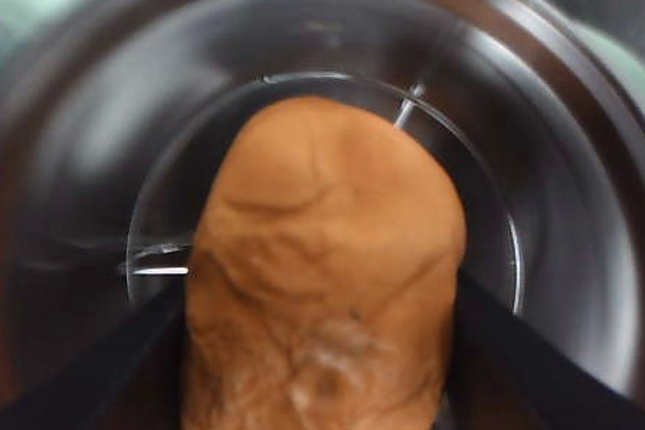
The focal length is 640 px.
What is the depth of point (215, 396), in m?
0.09
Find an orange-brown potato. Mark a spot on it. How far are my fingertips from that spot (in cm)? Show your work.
Where the fingertips would meet: at (317, 293), depth ≈ 12.3 cm
Orange-brown potato: at (331, 244), depth ≈ 9.6 cm
Ahead = object depth − fingertip depth = 9.6 − 12.3 = -2.7 cm
Right of the fingertips ≈ 0.2 cm
Down from the fingertips ≈ -1.4 cm
Distance = √(ahead² + right² + down²) = √((-2.7)² + 0.2² + (-1.4)²) = 3.0 cm
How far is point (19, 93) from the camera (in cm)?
14.1
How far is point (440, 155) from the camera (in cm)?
14.7
